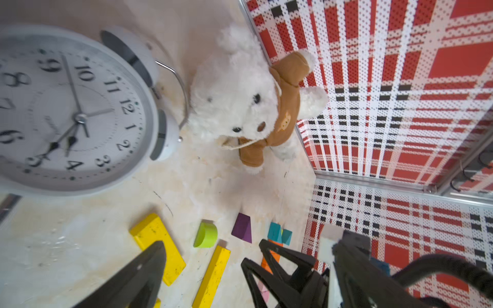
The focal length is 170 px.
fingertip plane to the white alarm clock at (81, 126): 53 mm
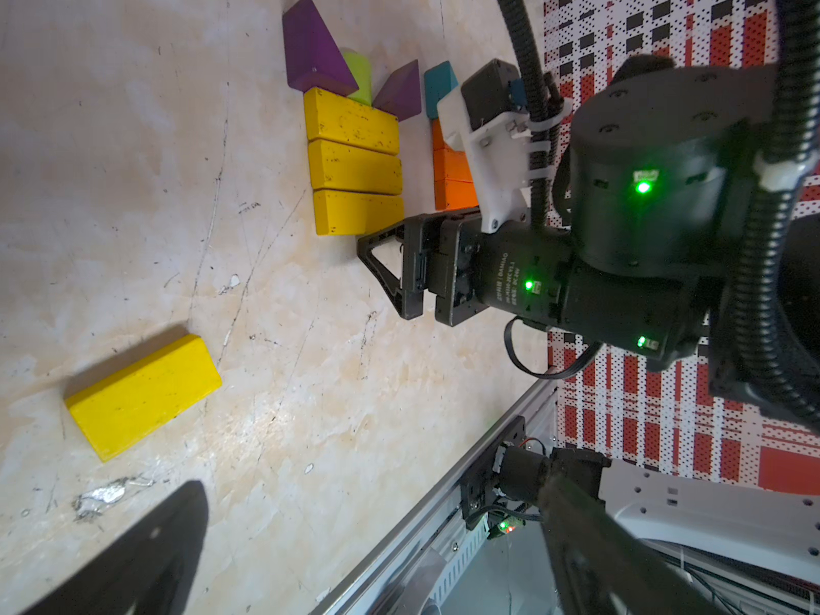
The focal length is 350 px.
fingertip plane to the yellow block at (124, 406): 62 mm
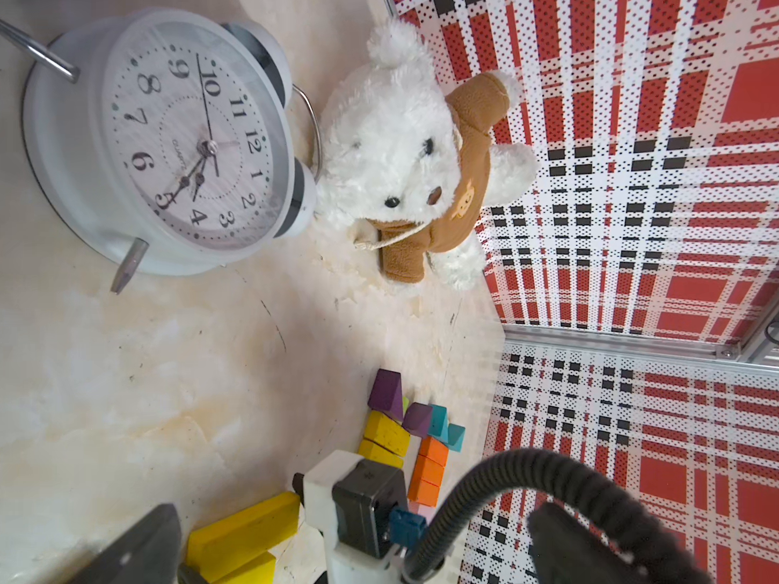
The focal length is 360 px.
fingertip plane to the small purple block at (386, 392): 256 mm
